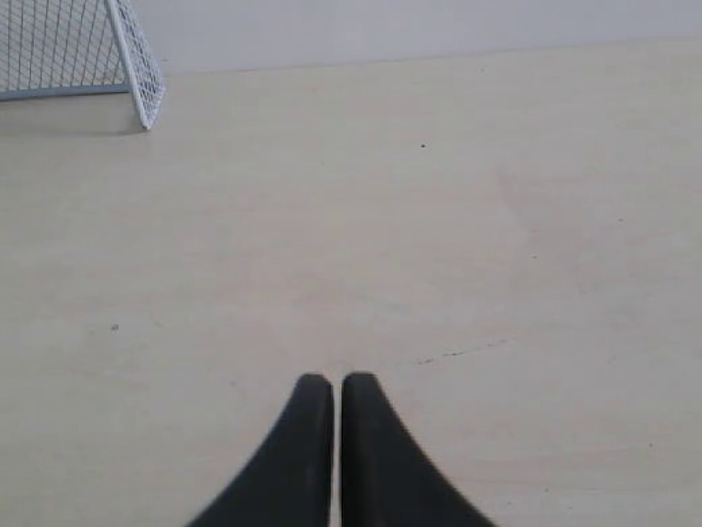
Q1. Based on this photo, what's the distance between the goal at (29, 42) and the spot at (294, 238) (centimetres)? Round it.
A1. 37 centimetres.

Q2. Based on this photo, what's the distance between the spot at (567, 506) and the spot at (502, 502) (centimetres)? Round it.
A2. 3 centimetres.

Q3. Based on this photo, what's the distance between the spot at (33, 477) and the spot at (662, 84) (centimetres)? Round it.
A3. 58 centimetres.

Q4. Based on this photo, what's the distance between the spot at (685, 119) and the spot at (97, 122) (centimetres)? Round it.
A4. 51 centimetres.

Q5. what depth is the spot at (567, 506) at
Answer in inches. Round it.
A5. 11 inches.

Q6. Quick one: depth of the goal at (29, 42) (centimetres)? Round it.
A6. 62 centimetres.

